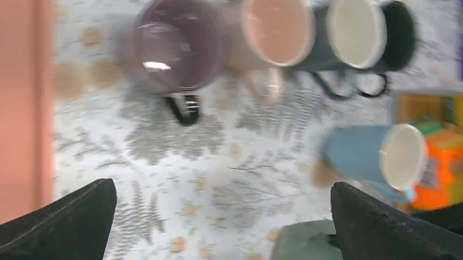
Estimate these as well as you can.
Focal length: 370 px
Question: Would an arrow drawn from the gripper pointing toward the mug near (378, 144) aim to the left or right?
Answer: right

Question: If this photo were printed on thin paper and viewed from the printed side, on which side would the mug be: right or left?
Answer: right

